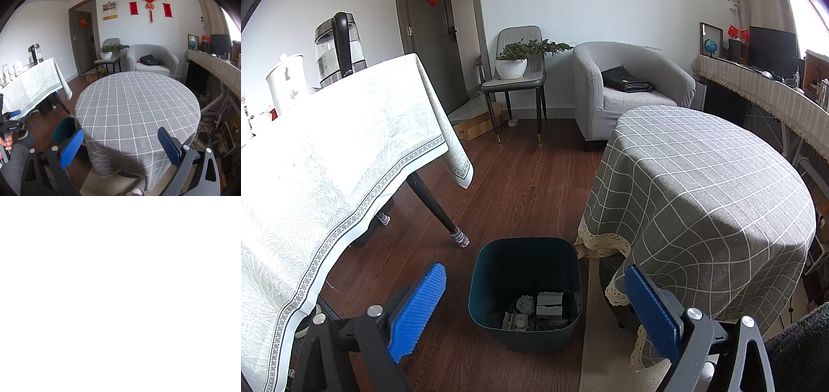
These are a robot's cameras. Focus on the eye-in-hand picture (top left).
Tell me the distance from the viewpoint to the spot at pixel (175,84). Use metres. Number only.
0.385
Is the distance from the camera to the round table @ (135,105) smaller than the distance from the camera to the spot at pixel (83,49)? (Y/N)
Y
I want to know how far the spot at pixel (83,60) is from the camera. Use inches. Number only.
93.6
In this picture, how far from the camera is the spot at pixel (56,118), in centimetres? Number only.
101.5
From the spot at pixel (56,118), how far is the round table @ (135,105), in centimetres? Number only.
117.8
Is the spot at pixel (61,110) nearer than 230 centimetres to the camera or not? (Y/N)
Y
